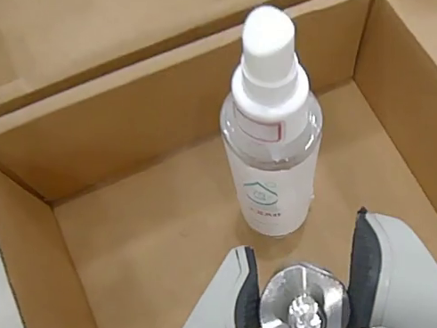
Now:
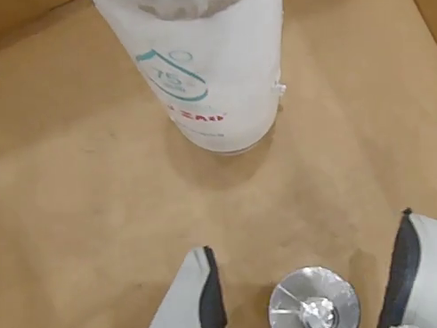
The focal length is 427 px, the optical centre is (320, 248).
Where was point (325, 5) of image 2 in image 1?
[337, 145]
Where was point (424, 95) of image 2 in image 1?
[402, 198]
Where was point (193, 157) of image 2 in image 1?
[254, 239]
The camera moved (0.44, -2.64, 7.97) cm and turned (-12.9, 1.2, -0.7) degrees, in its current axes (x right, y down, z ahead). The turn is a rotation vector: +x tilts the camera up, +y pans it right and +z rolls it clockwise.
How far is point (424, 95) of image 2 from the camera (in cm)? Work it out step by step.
In image 1: (402, 198)
Lens distortion: small
Corrected for the turn = (402, 198) rotated by (12.9, -1.2, 0.7) degrees = (398, 98)
Disparity in x = 398 - 424 = -26 px
Pixels from centre = 398 - 320 = 78 px
Depth = (focal length * move right - pixels from centre * move ahead) / disparity = (427 * 0.44 - 78 * 7.97) / (-26) = (187.88 - 621.66) / (-26) = -433.78 / (-26) = 16.7 cm
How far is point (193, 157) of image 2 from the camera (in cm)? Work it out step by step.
In image 1: (254, 239)
Lens distortion: small
Corrected for the turn = (254, 239) rotated by (12.9, -1.2, 0.7) degrees = (243, 140)
Disparity in x = 243 - 193 = 50 px
Pixels from centre = 243 - 320 = -77 px
Depth = (focal length * move right - pixels from centre * move ahead) / disparity = (427 * 0.44 - (-77) * 7.97) / 50 = (187.88 - (-613.69)) / 50 = 801.57 / 50 = 16.0 cm
